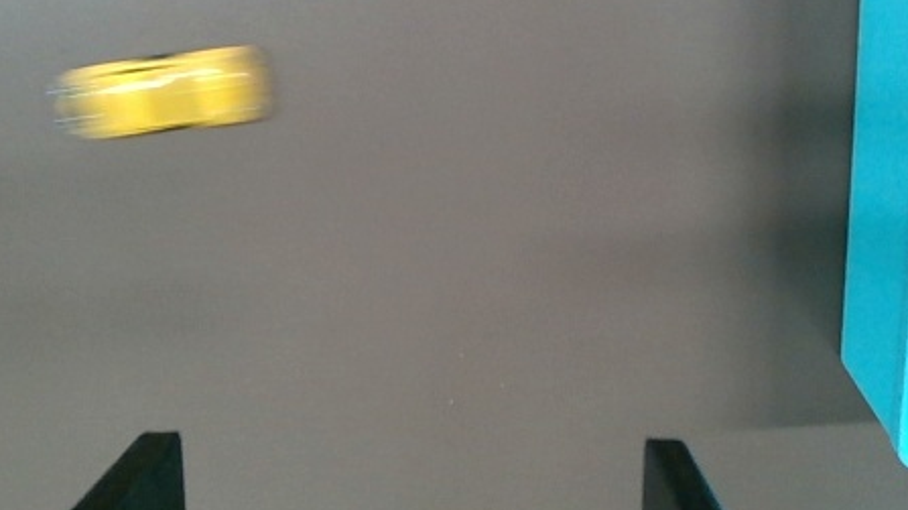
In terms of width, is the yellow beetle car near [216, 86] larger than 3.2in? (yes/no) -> no
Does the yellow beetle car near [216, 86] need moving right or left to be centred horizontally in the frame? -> right
